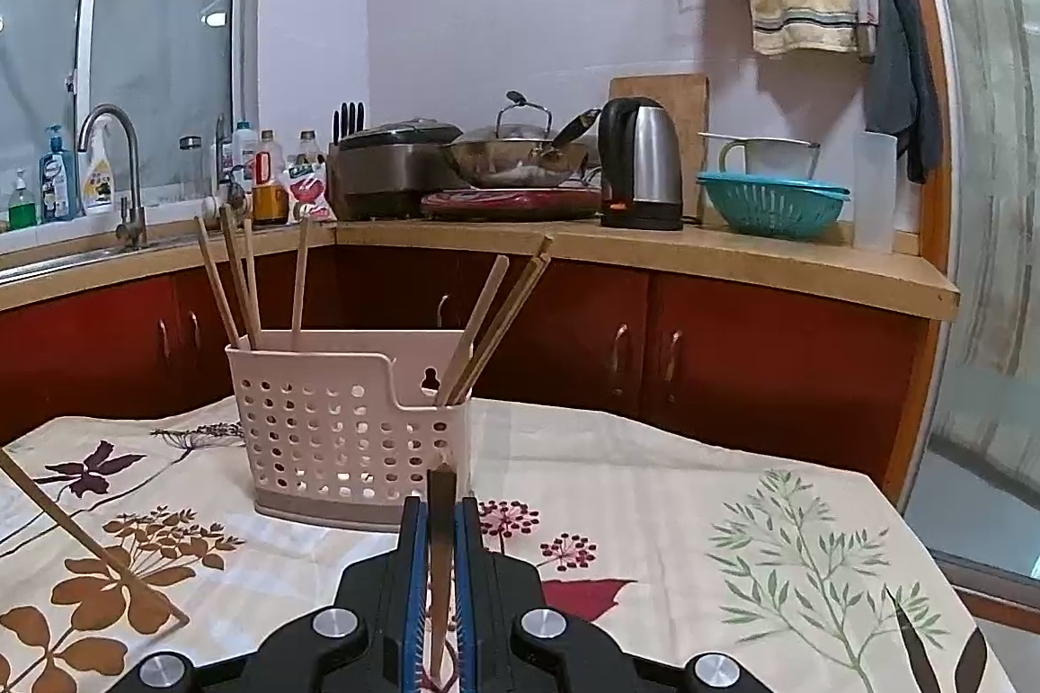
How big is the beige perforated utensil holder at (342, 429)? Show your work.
Actual size ≈ 15.9 cm
Opposite edges: (346, 331), (350, 528)
Size in the image = √((350 − 346)² + (528 − 331)²) = 197 px
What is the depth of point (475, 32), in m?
1.416
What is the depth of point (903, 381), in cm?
48.8
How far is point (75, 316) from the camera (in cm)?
80.1
